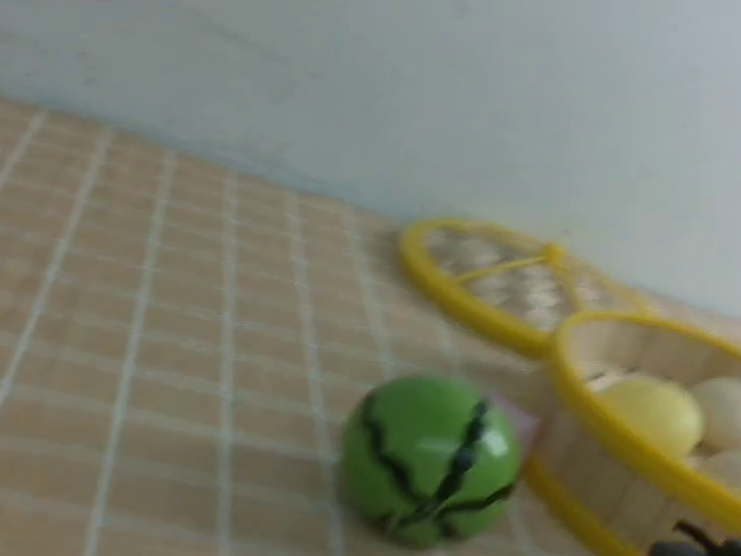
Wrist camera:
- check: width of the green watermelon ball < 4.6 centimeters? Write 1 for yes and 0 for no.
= 0
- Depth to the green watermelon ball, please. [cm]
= 36.2
